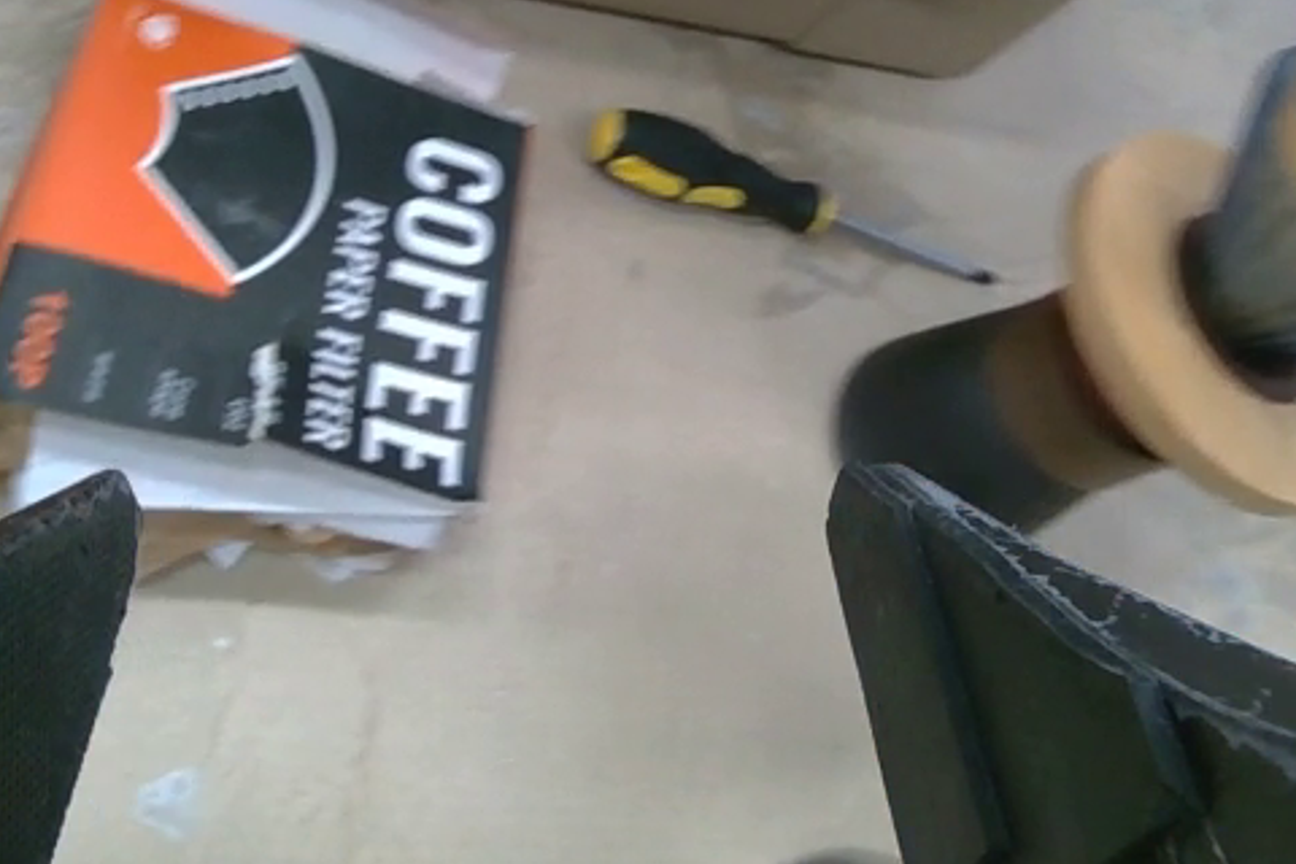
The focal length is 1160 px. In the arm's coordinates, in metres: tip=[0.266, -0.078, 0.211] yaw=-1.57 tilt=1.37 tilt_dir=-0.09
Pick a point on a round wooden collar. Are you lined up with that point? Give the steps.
Round wooden collar: at (1283, 460)
Going straight down, the gripper lands at: (241, 727)
Error right in the image ≈ 0.250 m
Error up in the image ≈ 0.063 m
Image right, in the arm's axes = (cos(yaw), sin(yaw)) = (cos(-1.57), sin(-1.57)) = (0.001, -1.000)
Image up, in the arm's axes = (-sin(yaw), cos(yaw)) = (1.000, 0.001)
Move = error right · image right + error up · image up = 0.250 · (0.001, -1.000) + 0.063 · (1.000, 0.001) = (0.063, -0.250) m
Target = tip + move = (0.266, -0.078) + (0.063, -0.250) = (0.329, -0.328) m
Distance to move = √(0.063² + (-0.250)²) = 0.258 m
Lined up (within 0.02 m)? 0.258 ≥ 0.02, so no
